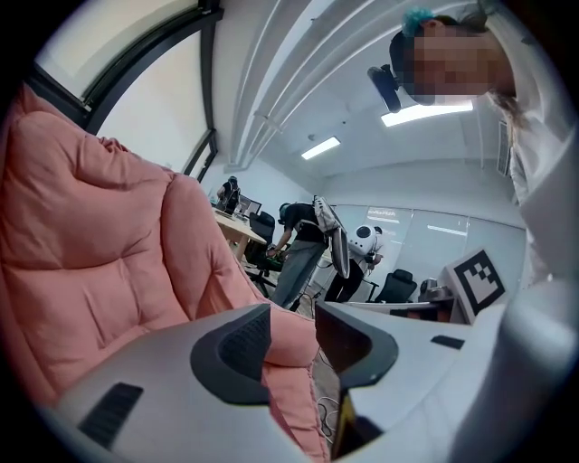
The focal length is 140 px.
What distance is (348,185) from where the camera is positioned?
12.931 feet

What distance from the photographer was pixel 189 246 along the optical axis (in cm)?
30.6

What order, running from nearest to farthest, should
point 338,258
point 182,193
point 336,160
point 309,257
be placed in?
1. point 182,193
2. point 338,258
3. point 309,257
4. point 336,160

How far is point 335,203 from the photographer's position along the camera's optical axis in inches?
166.93

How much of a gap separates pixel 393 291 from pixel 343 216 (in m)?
2.51

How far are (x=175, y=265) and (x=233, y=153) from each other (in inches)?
125.61

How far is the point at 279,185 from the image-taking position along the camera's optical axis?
13.813 feet

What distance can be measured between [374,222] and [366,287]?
1.56m

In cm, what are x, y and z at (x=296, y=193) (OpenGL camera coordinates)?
(21.7, 142.3, -454.3)

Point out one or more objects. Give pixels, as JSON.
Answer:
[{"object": "pink cushion", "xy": [90, 272]}]

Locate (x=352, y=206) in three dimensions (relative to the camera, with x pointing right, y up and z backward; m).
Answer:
(1.779, 0.800, -3.651)

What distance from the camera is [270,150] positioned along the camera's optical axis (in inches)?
152.08

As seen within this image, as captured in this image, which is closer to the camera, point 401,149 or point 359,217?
point 401,149

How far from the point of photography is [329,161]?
3.83m

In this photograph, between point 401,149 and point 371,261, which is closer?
point 371,261

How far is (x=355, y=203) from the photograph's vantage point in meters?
3.55

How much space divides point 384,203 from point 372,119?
1.81 metres

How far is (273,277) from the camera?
2.54 m
